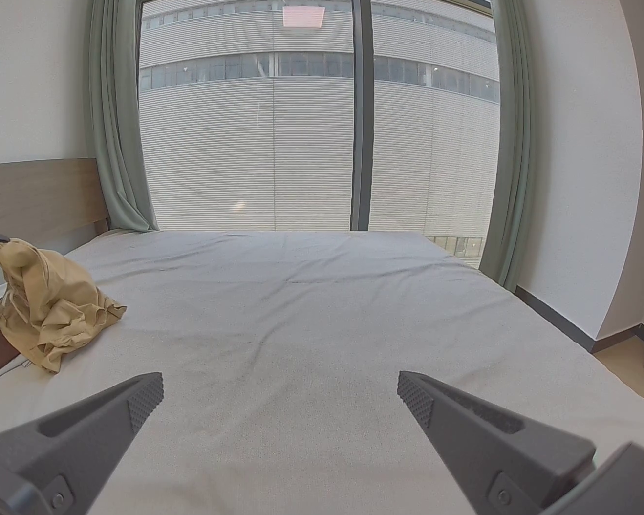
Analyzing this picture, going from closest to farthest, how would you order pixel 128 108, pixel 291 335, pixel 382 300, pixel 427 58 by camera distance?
pixel 291 335 → pixel 382 300 → pixel 128 108 → pixel 427 58

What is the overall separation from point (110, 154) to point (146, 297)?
42.16 inches

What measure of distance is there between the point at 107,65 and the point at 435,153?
202.6 centimetres

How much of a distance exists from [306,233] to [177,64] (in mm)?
1318

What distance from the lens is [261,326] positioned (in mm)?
572

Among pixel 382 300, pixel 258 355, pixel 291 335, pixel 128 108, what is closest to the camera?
pixel 258 355

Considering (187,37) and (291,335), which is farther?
(187,37)

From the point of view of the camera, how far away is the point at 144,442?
10.38 inches

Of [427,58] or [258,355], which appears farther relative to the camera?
[427,58]

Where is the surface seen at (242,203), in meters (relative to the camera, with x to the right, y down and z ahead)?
(-0.486, -0.335, 1.490)

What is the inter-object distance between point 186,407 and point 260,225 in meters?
1.31

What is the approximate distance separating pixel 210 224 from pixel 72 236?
2.739 feet

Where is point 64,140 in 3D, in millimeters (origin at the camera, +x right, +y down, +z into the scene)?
(-1389, -650, 863)

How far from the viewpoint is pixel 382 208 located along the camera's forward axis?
1512mm

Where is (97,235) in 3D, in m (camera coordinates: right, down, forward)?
(-1.363, -0.126, 1.178)

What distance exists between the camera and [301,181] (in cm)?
150.6

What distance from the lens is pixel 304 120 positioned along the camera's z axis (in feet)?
4.55

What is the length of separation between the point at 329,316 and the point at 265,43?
1.55 metres

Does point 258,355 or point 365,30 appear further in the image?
point 365,30

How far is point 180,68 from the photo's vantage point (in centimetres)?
114.1

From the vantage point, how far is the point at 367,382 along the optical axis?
1.429 feet

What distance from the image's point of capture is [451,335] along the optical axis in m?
0.57

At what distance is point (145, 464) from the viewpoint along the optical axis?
233mm
